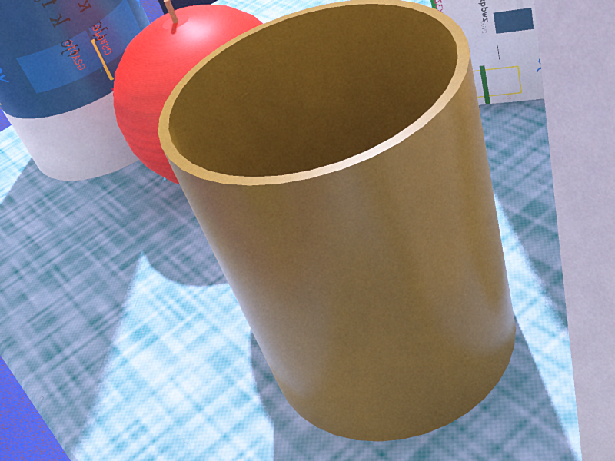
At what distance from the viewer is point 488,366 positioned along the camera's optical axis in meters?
0.250

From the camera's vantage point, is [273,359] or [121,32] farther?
[121,32]

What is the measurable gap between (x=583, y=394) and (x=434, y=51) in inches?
4.12

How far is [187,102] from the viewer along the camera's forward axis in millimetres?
236

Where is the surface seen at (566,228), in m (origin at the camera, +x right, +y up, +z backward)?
(0.049, 0.000, -0.153)

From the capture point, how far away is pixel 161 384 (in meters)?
0.298

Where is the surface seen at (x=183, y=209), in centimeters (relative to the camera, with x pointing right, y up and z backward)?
(-5.8, 1.0, -37.5)

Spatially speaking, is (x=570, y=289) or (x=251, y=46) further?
(x=251, y=46)

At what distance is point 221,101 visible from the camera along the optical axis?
0.249 meters

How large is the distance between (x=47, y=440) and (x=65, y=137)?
1.306 meters

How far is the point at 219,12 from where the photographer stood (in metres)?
0.344

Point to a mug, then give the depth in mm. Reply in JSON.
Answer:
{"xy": [360, 236], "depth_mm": 197}

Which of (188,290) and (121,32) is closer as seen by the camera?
(188,290)

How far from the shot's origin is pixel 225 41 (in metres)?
0.331

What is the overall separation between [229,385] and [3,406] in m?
1.533

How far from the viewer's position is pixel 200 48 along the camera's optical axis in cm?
32.9

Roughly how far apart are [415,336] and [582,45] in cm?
11.7

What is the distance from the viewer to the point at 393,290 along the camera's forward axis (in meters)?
0.211
